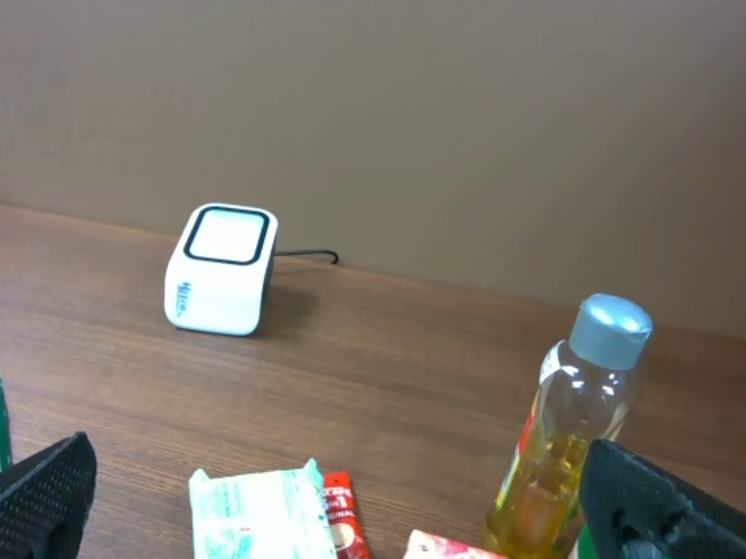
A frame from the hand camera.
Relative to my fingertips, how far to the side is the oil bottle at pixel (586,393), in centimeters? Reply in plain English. Lining my fingers up with the oil bottle at pixel (586,393) takes a sideways move of 11.6cm to the right.
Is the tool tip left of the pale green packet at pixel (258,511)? no
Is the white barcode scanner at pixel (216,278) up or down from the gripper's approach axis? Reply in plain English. For pointing at the white barcode scanner at pixel (216,278), the required vertical shift in the gripper frame is down.
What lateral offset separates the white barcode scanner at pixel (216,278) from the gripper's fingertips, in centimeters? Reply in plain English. Measured sideways from the fingers, the position of the white barcode scanner at pixel (216,278) is 11.2cm to the left.
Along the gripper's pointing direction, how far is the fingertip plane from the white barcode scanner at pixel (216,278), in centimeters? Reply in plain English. The approach-axis offset between the TCP and the white barcode scanner at pixel (216,278) is 34.0cm.
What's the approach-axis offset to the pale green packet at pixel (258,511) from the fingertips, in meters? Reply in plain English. Moving straight along its axis, the tool tip reaches the level of the pale green packet at pixel (258,511) after 0.117m.
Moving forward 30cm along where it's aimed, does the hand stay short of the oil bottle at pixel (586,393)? no
